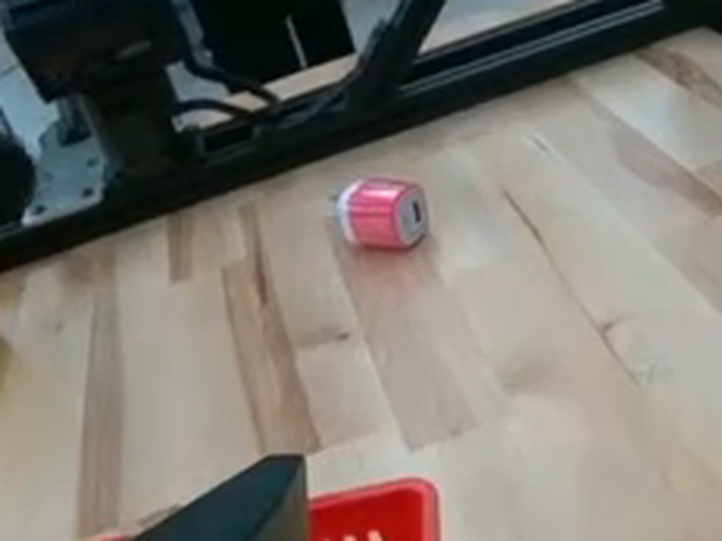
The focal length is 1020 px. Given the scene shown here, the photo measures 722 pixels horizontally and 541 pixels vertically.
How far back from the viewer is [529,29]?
0.666 m

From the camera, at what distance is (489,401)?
15.17 inches

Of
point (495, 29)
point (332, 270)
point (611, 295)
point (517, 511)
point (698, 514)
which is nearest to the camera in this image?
point (698, 514)

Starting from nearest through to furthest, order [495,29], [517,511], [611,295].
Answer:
[517,511] < [611,295] < [495,29]

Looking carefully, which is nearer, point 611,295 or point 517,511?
point 517,511

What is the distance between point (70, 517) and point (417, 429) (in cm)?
14.2

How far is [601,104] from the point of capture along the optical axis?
0.587 metres

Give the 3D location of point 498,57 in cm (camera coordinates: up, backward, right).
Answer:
(13.5, -64.8, 8.9)

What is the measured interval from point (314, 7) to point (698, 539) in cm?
71.1

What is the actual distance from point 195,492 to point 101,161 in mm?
338

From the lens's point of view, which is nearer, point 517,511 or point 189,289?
point 517,511

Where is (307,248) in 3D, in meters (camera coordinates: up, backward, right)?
(0.011, -0.539, -0.027)

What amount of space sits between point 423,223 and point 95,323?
0.179 meters

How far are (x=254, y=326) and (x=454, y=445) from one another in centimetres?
15.0

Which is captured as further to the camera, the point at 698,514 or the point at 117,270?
the point at 117,270

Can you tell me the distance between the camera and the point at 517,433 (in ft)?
1.196

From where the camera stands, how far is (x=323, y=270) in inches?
20.24

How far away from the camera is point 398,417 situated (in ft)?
1.295

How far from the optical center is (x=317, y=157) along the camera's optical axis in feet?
2.083

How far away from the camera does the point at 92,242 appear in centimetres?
63.2

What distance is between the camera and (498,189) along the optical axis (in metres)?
0.532

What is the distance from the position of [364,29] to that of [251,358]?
0.527 meters

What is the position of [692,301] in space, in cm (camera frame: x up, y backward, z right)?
(-1.3, -40.0, 13.4)
